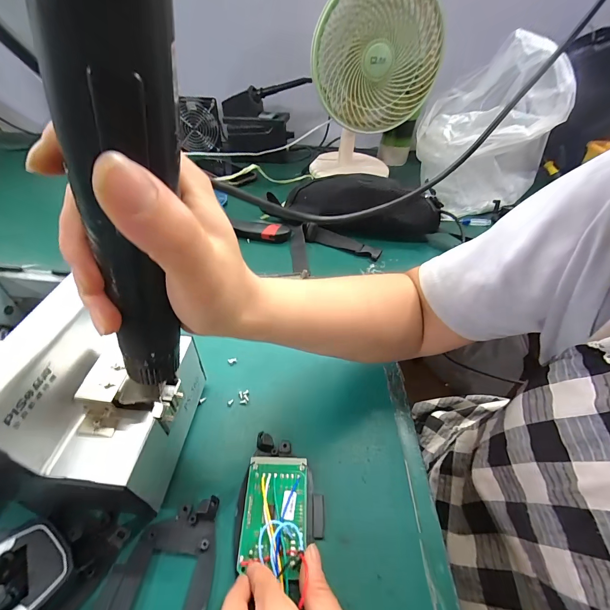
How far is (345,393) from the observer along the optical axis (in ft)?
1.118

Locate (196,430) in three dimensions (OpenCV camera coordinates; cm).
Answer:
(-10.6, 12.2, 30.1)

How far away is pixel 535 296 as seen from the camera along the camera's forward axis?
0.229m

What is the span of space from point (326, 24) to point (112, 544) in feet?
2.416

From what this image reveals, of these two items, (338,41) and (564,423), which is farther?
(338,41)

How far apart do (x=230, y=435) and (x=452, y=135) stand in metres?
0.616

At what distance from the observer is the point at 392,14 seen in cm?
54.4

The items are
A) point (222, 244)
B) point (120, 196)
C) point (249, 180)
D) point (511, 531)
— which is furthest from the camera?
point (249, 180)

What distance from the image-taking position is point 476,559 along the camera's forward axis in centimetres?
31.2

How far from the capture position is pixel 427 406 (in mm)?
507

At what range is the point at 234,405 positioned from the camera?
1.052ft

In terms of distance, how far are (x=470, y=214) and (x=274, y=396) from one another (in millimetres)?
563

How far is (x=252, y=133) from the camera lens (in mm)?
758

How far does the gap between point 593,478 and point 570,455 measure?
1.8 cm

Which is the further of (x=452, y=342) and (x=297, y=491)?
(x=452, y=342)

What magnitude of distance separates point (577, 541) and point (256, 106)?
2.951 ft

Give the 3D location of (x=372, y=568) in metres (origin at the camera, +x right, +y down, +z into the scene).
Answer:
(0.051, 0.198, 0.233)

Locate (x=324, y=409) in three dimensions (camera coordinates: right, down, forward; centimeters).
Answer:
(2.0, 11.0, 32.7)

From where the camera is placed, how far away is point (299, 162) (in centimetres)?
81.7

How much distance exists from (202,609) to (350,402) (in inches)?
7.83

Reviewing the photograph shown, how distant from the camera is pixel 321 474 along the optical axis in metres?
0.276

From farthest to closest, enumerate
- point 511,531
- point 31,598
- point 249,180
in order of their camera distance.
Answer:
point 249,180
point 511,531
point 31,598

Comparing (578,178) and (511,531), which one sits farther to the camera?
(511,531)
